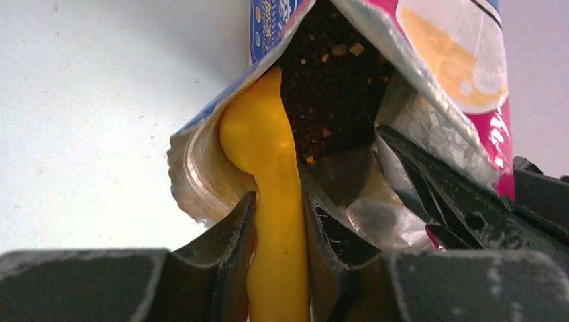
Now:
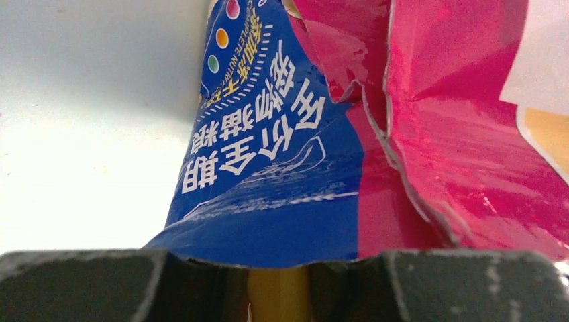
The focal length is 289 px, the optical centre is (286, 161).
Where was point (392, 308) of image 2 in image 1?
on the gripper
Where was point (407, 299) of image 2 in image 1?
on the gripper
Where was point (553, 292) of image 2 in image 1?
on the gripper
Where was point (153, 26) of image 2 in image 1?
out of view
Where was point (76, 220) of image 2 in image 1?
[182, 109]
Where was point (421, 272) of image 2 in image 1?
on the gripper
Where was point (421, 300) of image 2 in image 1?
on the gripper
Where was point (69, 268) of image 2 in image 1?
on the gripper
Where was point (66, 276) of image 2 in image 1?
on the gripper
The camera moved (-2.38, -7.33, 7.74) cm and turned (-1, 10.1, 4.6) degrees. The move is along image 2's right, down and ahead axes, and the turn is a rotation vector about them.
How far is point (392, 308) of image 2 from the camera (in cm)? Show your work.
Same point in image 1: it moves with the camera, so can't triangulate
Depth ≈ 3.4 cm
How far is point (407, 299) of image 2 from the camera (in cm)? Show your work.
Same point in image 1: it moves with the camera, so can't triangulate
Depth ≈ 3.1 cm
